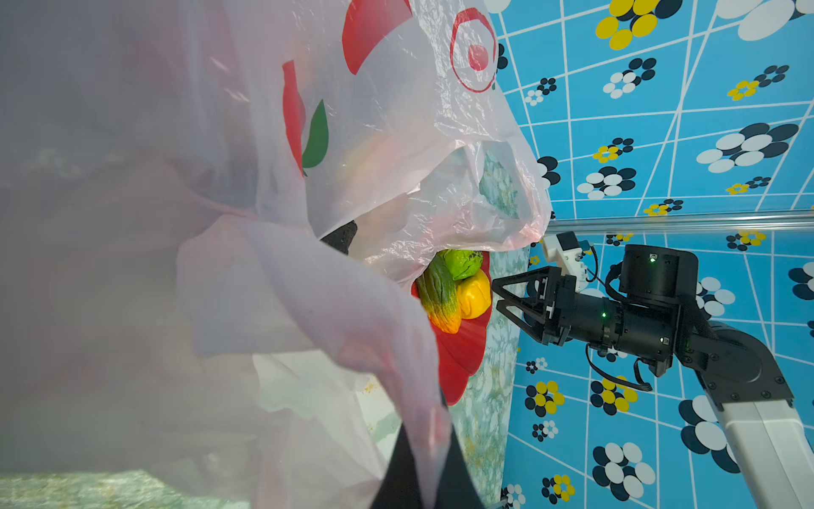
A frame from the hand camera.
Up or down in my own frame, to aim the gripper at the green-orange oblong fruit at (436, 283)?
Move the gripper down.
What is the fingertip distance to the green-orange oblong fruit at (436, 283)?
About 28.8cm from the green-orange oblong fruit at (436, 283).
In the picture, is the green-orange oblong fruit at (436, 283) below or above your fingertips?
The green-orange oblong fruit at (436, 283) appears above the fingertips in the picture.
